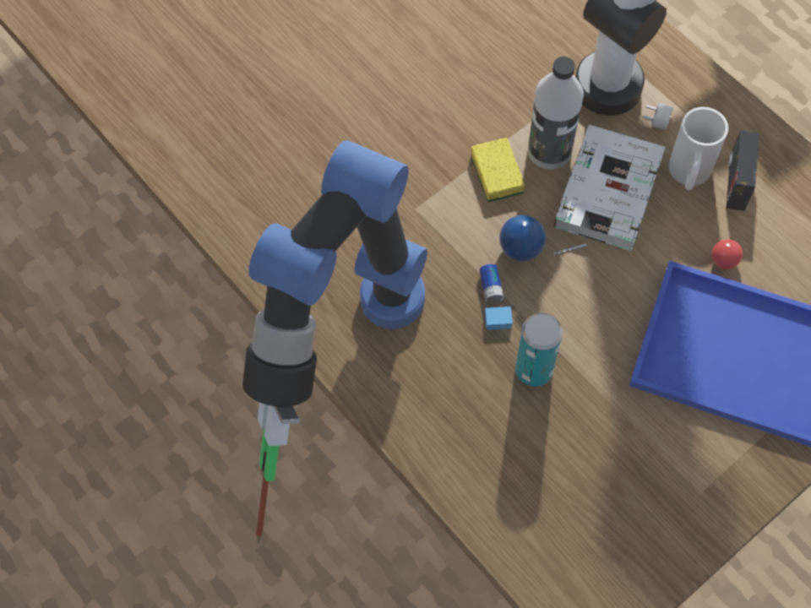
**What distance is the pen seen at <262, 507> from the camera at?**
Depth: 5.1 ft.

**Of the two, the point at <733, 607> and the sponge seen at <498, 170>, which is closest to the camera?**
The sponge seen at <498, 170>, by the look of it.

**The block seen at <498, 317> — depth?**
Close to 5.8 ft.

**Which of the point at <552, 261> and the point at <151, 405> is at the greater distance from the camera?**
The point at <151, 405>.

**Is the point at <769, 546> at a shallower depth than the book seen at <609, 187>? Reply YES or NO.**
NO

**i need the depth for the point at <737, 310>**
Roughly 5.9 ft.

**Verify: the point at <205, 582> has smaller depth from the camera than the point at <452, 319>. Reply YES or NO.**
NO

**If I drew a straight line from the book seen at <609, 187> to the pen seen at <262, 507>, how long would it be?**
approx 2.3 ft

